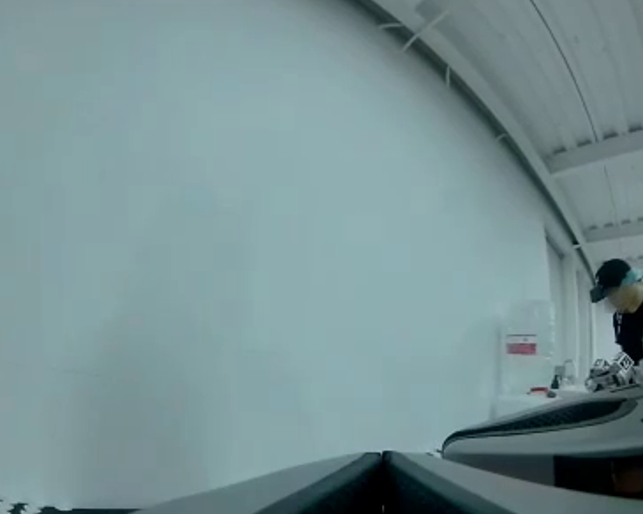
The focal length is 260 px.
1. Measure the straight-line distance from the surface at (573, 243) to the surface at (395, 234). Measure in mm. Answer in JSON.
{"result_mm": 3798}
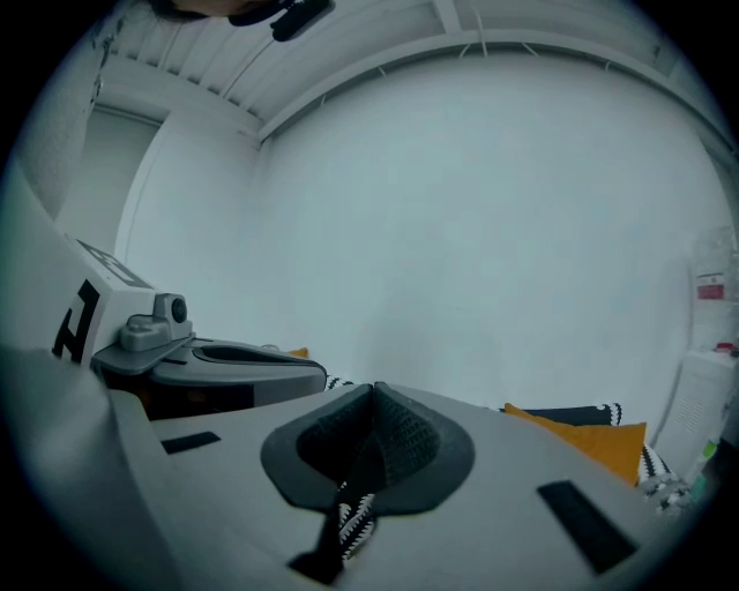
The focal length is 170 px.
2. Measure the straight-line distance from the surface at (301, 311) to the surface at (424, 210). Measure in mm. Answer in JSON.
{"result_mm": 841}
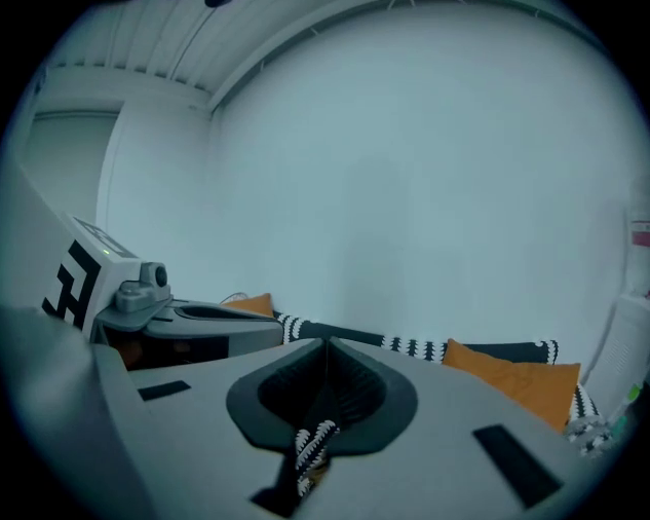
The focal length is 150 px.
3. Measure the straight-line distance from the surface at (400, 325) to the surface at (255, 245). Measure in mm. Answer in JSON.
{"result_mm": 982}
